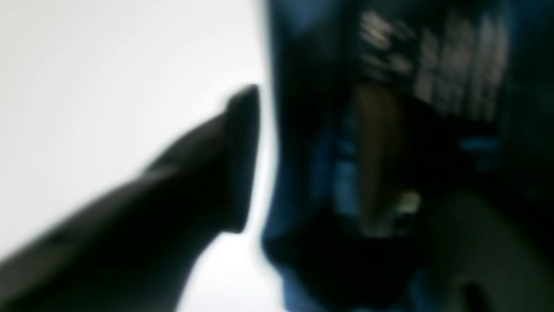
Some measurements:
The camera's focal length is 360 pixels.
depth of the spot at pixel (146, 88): 151 mm.
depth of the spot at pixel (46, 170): 196 mm.
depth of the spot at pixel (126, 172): 171 mm.
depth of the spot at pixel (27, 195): 210 mm.
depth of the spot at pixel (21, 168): 205 mm.
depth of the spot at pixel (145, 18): 140 mm.
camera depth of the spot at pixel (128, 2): 141 mm.
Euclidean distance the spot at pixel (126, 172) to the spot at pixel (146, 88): 43 mm.
